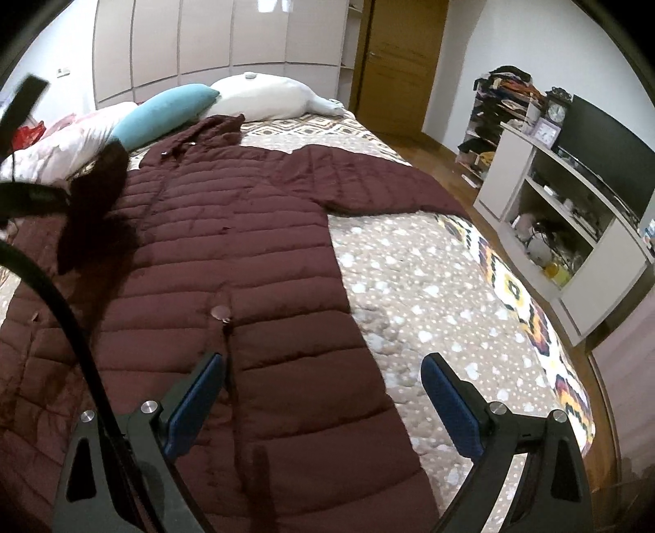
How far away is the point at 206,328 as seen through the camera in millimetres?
179

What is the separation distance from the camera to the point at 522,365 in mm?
193

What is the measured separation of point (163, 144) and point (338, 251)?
460mm

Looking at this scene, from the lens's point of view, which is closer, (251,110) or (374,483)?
(374,483)

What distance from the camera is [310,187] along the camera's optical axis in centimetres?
32.4

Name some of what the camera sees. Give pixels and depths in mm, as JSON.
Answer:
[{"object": "jacket", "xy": [254, 254], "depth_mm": 234}, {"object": "bed cover", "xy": [430, 279], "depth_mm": 262}]

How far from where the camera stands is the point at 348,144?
553 mm

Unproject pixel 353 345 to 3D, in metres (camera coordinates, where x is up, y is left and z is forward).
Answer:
(-0.045, -0.022, 0.178)

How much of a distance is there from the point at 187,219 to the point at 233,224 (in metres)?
0.066

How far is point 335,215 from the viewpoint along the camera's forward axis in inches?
12.84

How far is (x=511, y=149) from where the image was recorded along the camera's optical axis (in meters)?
1.035

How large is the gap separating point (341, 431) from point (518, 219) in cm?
166.0

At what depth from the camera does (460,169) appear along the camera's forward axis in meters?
1.940

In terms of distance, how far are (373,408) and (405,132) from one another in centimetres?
319.9

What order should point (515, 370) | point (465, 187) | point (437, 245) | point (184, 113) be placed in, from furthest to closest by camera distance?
point (465, 187), point (184, 113), point (437, 245), point (515, 370)

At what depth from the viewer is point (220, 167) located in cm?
36.8

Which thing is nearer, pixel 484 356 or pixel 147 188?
pixel 484 356

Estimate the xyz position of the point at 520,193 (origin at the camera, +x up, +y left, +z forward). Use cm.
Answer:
(54.0, -119.5, 111.0)
